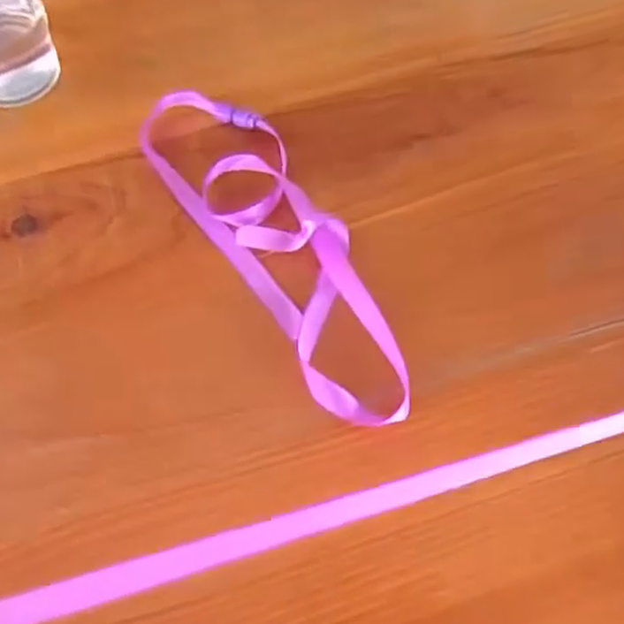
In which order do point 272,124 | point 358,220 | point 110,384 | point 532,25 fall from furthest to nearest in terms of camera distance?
point 532,25
point 272,124
point 358,220
point 110,384

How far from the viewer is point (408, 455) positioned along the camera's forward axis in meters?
0.247

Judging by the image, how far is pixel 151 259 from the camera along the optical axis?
0.294 meters

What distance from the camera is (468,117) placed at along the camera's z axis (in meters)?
0.320

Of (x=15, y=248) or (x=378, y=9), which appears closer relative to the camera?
(x=15, y=248)

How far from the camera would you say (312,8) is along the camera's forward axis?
370 mm

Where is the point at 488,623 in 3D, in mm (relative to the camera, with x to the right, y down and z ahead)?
(60, 106, 228)

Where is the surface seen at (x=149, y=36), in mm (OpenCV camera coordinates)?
(-88, -149, 362)

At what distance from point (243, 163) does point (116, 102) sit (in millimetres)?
91

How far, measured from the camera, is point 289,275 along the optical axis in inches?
11.18

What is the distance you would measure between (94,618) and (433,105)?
0.873 feet

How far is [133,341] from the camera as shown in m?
0.273

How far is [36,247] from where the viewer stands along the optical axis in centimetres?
29.9

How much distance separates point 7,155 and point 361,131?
172mm

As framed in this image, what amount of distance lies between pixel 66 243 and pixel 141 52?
12.4cm

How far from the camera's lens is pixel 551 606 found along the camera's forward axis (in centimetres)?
22.9

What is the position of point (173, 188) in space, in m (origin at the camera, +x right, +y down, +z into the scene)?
(-0.064, -0.057, 0.307)

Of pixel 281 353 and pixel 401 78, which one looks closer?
pixel 281 353

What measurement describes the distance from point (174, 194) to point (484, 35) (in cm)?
18.9

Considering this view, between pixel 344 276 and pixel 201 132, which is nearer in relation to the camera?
pixel 344 276

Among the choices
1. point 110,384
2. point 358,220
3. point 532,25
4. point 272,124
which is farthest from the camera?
point 532,25

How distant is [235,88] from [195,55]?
1.44 inches

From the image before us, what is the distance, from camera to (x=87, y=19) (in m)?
0.362
